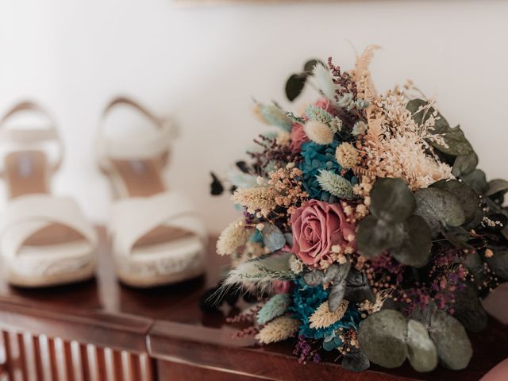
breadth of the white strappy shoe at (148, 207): 8 centimeters.
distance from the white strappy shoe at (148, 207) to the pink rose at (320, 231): 28 centimeters.
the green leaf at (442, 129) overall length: 7 centimeters.
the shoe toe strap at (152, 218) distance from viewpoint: 87 centimeters.
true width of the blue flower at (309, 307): 6 centimeters.
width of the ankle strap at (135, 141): 7 centimeters.
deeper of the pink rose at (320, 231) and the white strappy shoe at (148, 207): The white strappy shoe.
